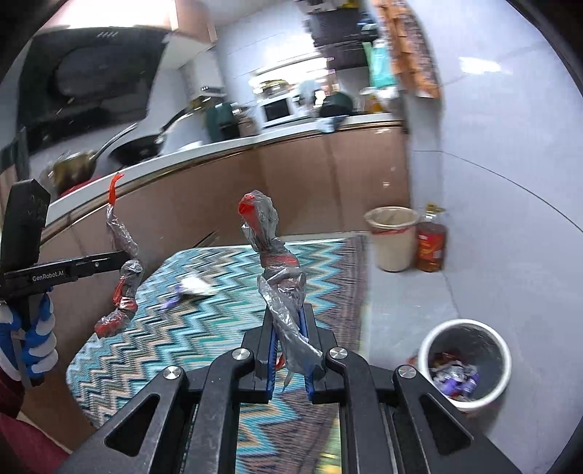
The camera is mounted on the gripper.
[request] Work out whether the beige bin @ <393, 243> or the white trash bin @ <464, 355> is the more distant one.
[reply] the beige bin
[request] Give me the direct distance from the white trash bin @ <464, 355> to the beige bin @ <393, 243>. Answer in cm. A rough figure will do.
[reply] 66 centimeters
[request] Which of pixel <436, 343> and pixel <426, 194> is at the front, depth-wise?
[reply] pixel <436, 343>
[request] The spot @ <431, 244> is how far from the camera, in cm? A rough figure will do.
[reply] 94 centimeters
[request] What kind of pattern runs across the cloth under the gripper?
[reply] zigzag stripes
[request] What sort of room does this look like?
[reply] It looks like a kitchen with a curved counter and pans along it.
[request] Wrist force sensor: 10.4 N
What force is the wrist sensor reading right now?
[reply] 10.4 N
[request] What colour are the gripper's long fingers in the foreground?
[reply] The gripper's fingers are black.
